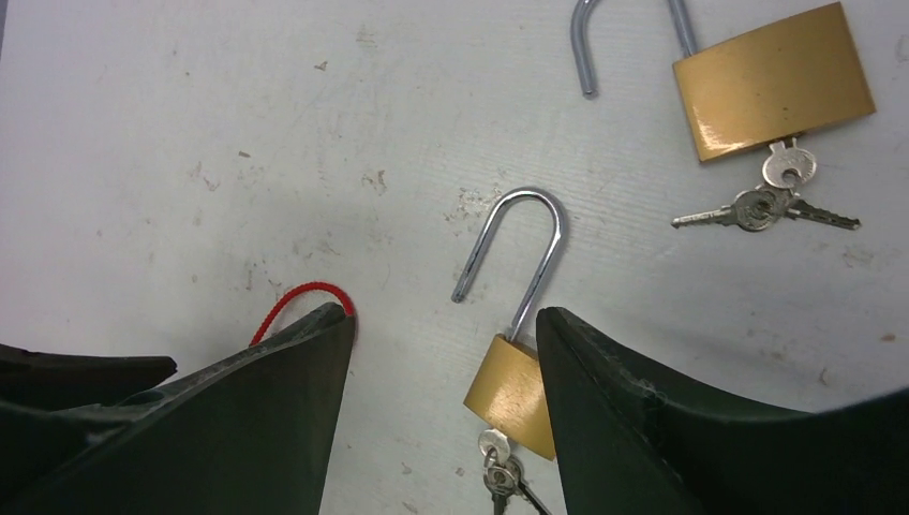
### what sideways move puts the gripper in line with the small silver key located at (790,165)? Roughly is fine.
Right 15 cm.

### Given the gripper's current pointing direction, how far ahead of the fingertips is the small silver key located at (790,165)? Roughly is fine.
Around 8 cm.

